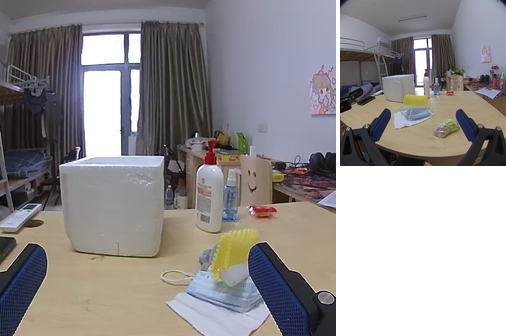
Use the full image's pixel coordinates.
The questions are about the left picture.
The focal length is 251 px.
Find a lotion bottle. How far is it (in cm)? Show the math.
Location: (209, 193)
Edges: (207, 231), (212, 139)
Size in pixels = √((212 - 207)² + (231 - 139)²) = 92 px
True size ≈ 20.0 cm
Depth = focal length × true size / size in pixels = 251 × 20.0 / 92 = 54.6 cm
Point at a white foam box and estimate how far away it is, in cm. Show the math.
Location: (113, 205)
Edges: (62, 206), (164, 206)
Size in pixels = 164 - 62 = 102 px
True size ≈ 17.6 cm
Depth = focal length × true size / size in pixels = 251 × 17.6 / 102 = 43.3 cm
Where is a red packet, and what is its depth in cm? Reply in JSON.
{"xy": [262, 211], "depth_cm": 59.0}
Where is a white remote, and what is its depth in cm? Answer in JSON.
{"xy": [21, 216], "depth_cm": 55.8}
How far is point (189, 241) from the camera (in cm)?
48.4
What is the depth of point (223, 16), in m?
2.774
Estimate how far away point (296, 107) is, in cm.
156.7
